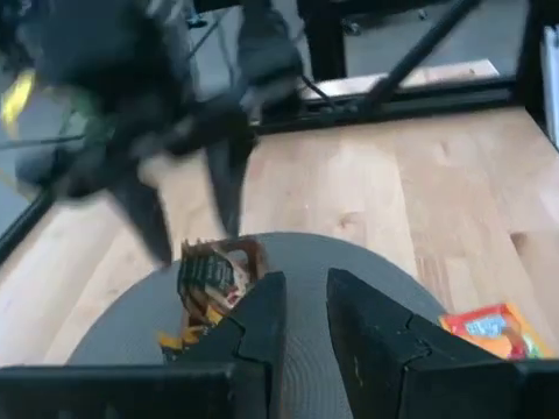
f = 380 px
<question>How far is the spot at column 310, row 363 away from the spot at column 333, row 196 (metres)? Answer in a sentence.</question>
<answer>The distance is about 0.225m.</answer>
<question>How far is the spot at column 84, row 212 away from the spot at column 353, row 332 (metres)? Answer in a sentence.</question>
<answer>The distance is about 0.577m.</answer>
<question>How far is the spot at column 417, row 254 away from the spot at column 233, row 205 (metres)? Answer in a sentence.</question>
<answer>The distance is about 0.246m.</answer>
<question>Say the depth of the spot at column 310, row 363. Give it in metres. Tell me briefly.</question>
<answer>Maybe 0.318m.</answer>
